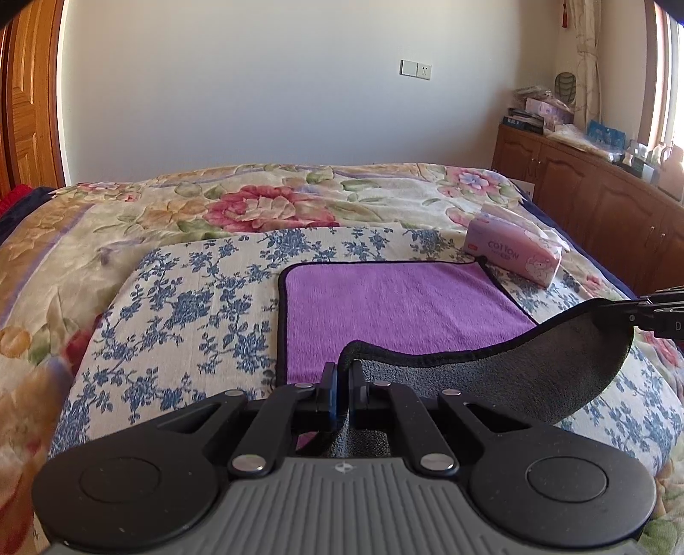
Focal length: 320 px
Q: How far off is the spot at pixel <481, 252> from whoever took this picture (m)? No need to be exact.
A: 0.47 m, roughly.
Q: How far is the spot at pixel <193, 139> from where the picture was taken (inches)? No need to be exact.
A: 53 in, roughly.
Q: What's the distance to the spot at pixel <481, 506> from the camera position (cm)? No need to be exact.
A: 4 cm, roughly.
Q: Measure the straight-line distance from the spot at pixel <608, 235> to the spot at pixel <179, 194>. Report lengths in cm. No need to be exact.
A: Somewhere around 152 cm.
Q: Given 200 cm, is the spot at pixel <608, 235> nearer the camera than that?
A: yes
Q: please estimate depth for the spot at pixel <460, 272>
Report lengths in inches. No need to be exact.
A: Looks like 16 in.
